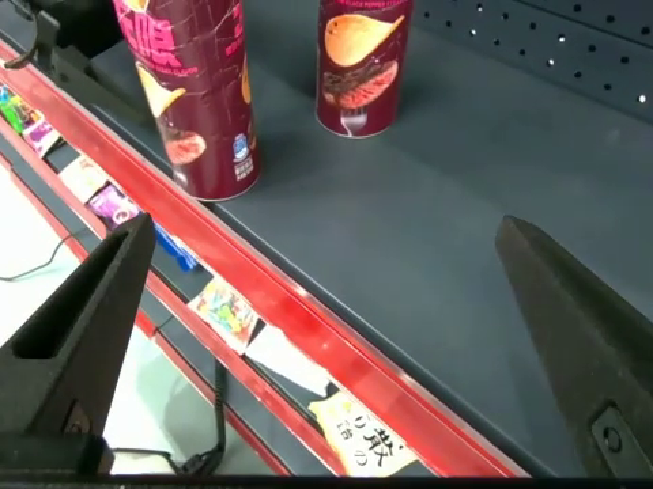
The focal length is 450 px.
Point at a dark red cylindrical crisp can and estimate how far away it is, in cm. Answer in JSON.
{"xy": [184, 33], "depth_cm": 20.4}
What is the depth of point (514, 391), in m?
0.234
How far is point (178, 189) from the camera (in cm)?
33.0
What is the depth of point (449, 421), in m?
0.231
